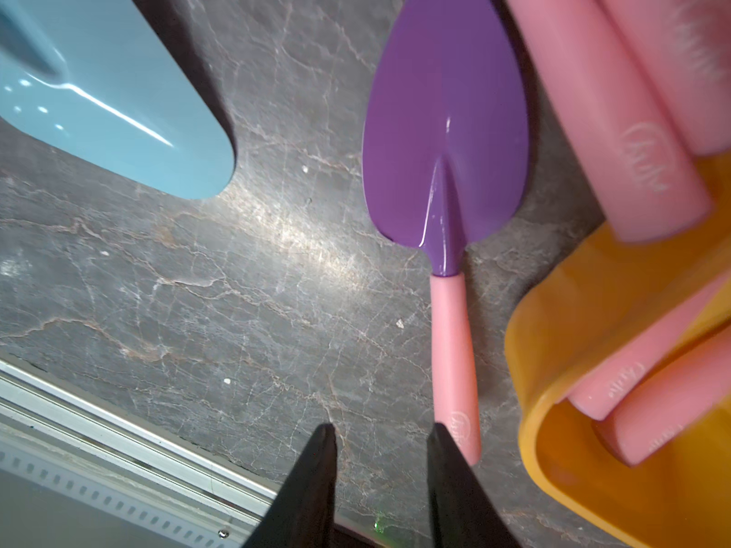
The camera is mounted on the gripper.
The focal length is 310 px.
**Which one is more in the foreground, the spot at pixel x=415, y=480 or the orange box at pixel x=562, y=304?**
the orange box at pixel x=562, y=304

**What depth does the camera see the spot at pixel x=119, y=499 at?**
29.1 cm

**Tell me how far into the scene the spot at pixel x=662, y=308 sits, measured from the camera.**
8.9 cm

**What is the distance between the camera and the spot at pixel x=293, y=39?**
12.5 cm

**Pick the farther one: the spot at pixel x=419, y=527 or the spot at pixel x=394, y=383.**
the spot at pixel x=419, y=527

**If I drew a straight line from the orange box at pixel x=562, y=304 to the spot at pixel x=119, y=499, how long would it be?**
38.9 cm

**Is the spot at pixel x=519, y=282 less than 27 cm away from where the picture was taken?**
yes

